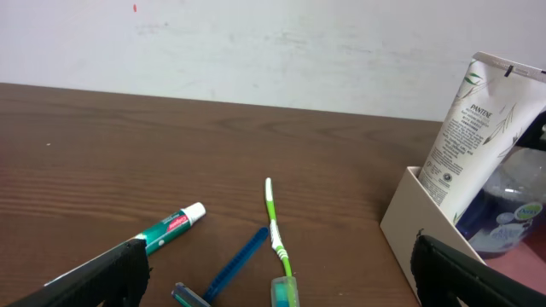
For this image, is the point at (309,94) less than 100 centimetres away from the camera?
yes
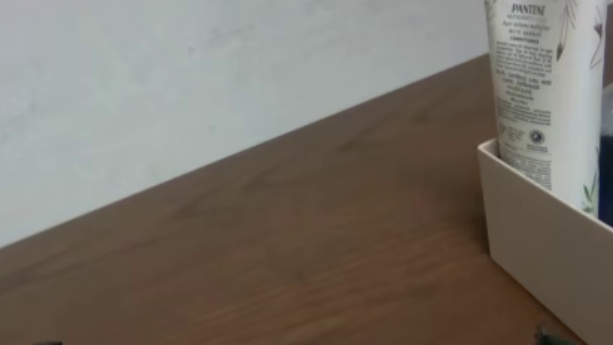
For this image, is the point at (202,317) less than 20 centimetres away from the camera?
no
